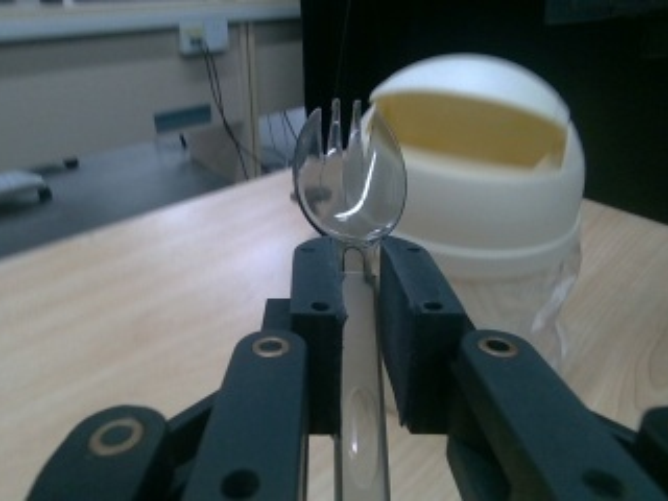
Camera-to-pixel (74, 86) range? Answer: I'd estimate 1.28 m.
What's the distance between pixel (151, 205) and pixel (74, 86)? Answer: Around 0.58 m, point to point.
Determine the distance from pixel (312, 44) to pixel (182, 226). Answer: I'd say 1.15 m.
